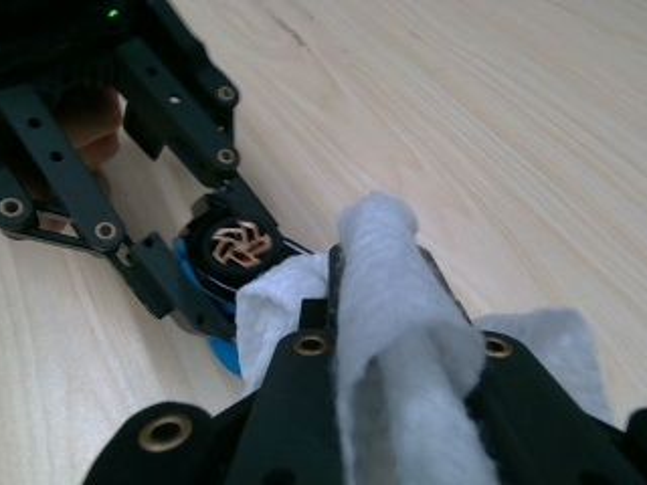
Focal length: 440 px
> Quick sanity check: the folded white wipe seen at [397, 334] more than 3cm out from the camera? (Y/N)
Y
> Figure out whether the spot at [603, 356] or the car seen at [233, 247] is nearer the camera.
the car seen at [233, 247]
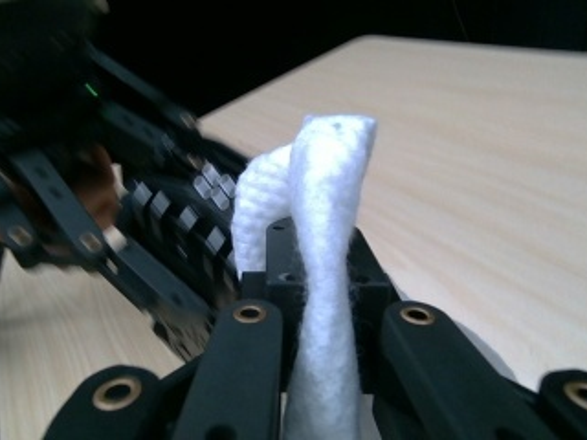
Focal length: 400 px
> Quick sanity check: the spot at [356, 76] more than 100cm out from the camera? (Y/N)
N
> Figure out whether the spot at [571, 134] or the spot at [243, 294] is nearer the camera.
the spot at [243, 294]
